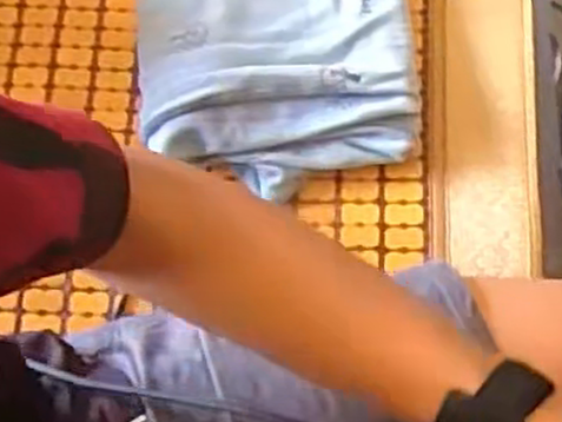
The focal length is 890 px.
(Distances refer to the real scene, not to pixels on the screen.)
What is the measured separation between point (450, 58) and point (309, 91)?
140 millimetres

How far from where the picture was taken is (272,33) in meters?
0.681

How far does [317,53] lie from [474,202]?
0.536ft

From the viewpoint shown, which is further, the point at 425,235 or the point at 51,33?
the point at 51,33

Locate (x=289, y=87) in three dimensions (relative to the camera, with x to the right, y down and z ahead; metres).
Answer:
(0.006, -0.091, 0.657)

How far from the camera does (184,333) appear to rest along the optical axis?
569 millimetres

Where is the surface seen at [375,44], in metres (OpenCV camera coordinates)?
(0.071, -0.126, 0.671)

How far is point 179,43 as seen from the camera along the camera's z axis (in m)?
0.685

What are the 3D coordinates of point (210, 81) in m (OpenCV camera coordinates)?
(-0.051, -0.094, 0.652)

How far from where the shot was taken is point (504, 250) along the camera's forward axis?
65.0cm

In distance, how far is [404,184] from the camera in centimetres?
66.9

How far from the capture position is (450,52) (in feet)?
2.377

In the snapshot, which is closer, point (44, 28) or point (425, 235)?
point (425, 235)

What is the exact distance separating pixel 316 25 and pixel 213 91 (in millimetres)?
98

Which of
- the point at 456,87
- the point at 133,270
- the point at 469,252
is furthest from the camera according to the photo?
the point at 456,87

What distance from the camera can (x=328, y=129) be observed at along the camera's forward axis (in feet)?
2.156

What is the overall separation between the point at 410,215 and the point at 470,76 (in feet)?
0.447

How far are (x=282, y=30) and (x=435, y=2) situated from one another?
0.475ft

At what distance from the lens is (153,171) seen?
415 millimetres

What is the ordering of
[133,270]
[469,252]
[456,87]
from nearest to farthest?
[133,270], [469,252], [456,87]

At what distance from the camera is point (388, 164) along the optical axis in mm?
665

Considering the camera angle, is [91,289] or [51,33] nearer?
[91,289]

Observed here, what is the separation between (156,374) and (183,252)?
6.03 inches
